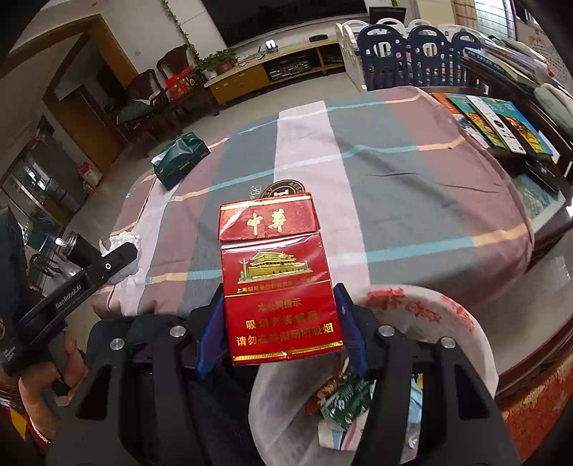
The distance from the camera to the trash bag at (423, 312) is 212 mm.
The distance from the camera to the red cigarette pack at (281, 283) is 107 mm.
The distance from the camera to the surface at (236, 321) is 99 mm.
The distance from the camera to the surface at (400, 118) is 390 mm.
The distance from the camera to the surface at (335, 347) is 95 mm.
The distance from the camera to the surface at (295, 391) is 257 mm.
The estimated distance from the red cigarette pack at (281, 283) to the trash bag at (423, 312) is 209 mm.
